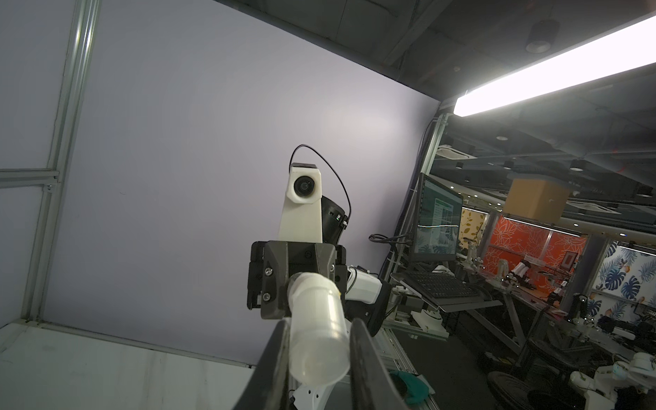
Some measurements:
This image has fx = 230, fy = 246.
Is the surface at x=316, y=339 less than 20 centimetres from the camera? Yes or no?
Yes
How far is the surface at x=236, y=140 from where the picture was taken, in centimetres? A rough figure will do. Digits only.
69
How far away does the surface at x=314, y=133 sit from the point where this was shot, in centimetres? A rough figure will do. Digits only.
72
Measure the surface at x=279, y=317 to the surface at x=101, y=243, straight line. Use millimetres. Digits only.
785
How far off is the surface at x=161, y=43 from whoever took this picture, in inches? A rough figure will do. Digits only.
25
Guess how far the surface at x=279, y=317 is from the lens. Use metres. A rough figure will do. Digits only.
0.21
